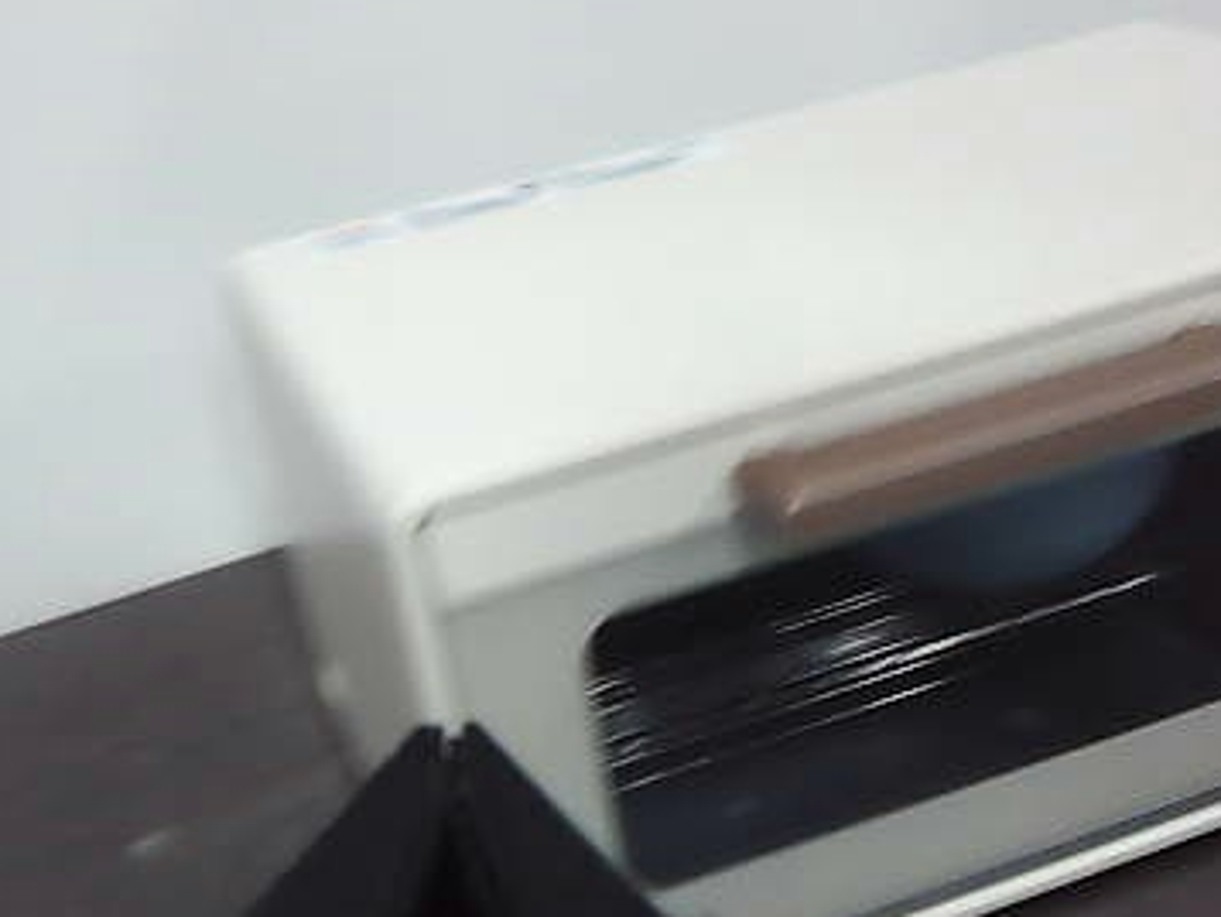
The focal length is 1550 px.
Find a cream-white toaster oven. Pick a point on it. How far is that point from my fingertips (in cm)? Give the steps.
Where the fingertips would meet: at (459, 838), depth ≈ 12.3 cm
Cream-white toaster oven: at (935, 494), depth ≈ 34.8 cm
Forward = object depth - fingertip depth = 34.8 - 12.3 = 22.5 cm
Right of the fingertips ≈ 10.8 cm
Down from the fingertips ≈ -2.3 cm
Straight-line distance = √(forward² + right² + down²) = √(22.5² + 10.8² + (-2.3)²) = 25.1 cm
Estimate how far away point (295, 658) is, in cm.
68.0
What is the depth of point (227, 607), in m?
0.730
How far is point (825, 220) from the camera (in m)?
0.466
